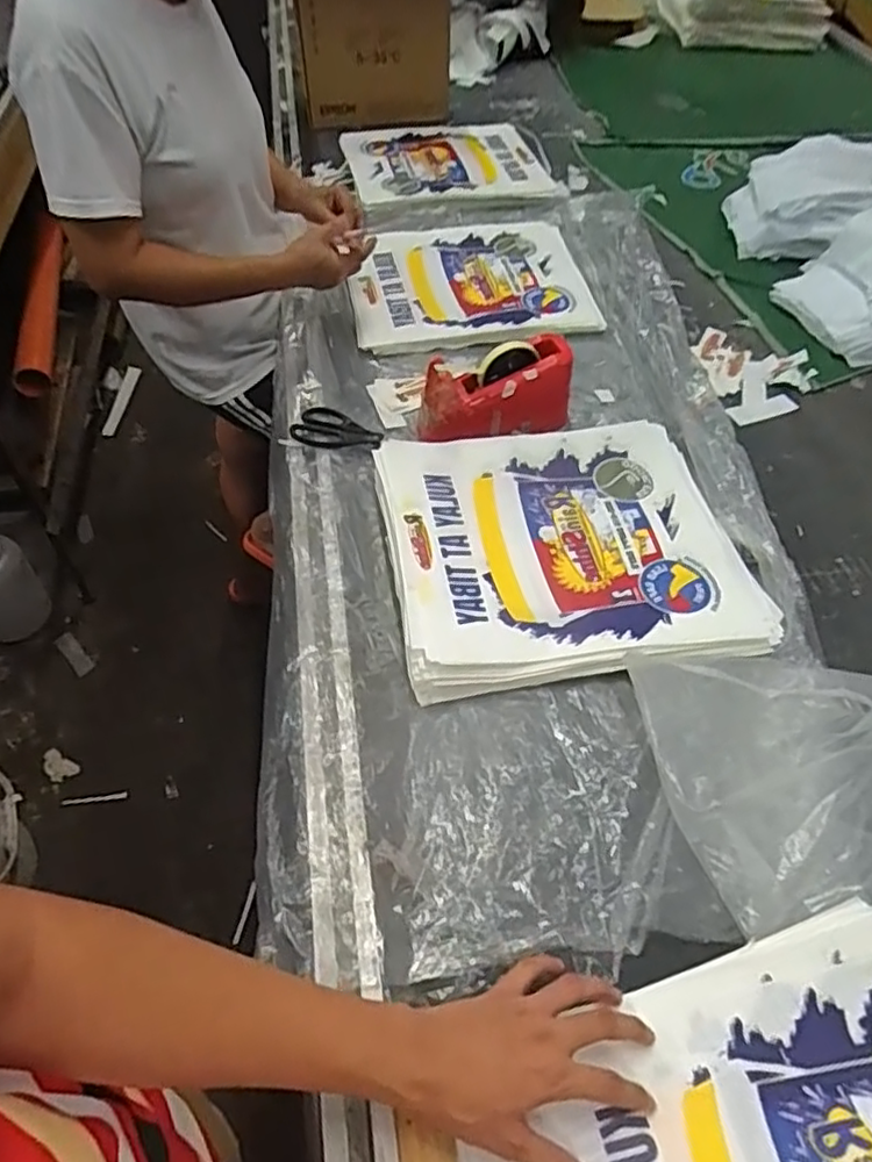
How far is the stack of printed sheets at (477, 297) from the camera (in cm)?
114.5
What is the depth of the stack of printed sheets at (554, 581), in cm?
81.3
